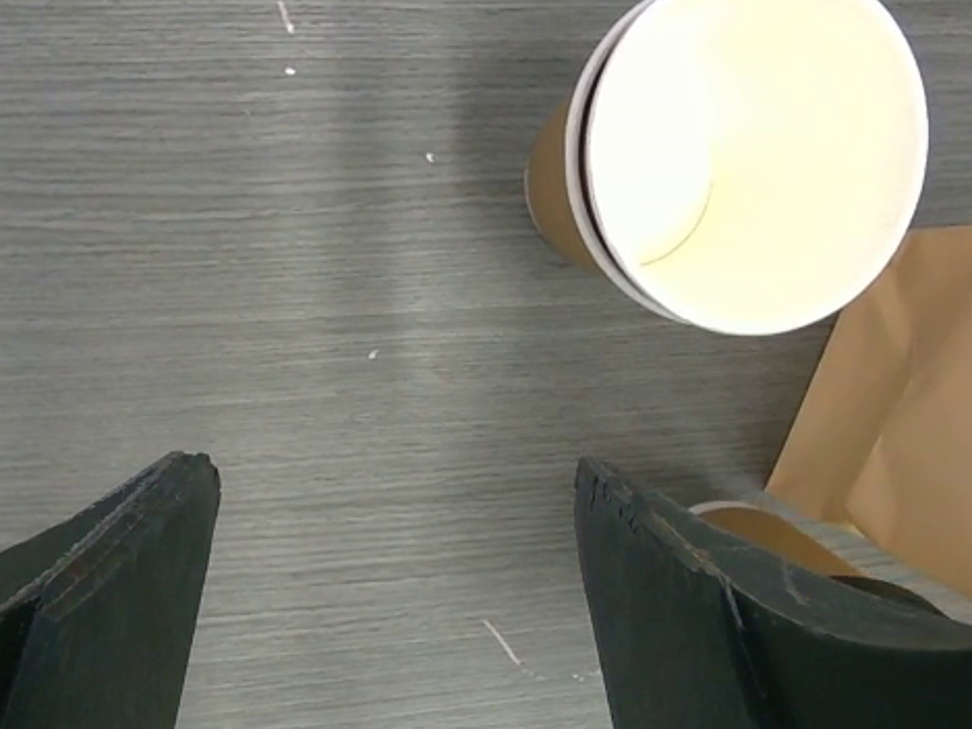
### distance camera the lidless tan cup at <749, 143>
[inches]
It's 9.8 in away.

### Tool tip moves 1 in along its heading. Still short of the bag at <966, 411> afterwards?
yes

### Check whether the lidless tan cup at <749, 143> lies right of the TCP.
yes

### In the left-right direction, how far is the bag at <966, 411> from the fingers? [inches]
That's 6.9 in right.

